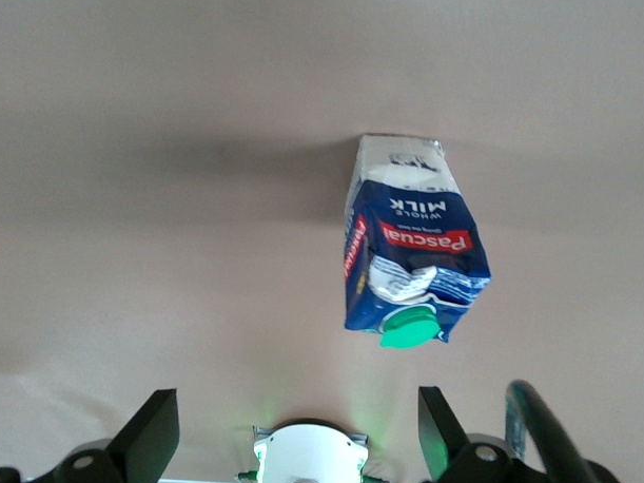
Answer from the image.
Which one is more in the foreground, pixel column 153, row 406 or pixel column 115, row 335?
pixel column 153, row 406

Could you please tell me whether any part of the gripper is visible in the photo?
Yes, it is.

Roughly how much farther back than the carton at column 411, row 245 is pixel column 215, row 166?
about 0.186 m

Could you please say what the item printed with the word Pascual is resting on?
It is resting on a plain, light greyish surface.

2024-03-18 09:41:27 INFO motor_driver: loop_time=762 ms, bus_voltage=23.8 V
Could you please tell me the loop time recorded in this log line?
The recorded loop time is 762 ms.

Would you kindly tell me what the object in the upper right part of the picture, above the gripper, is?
It is a milk carton.

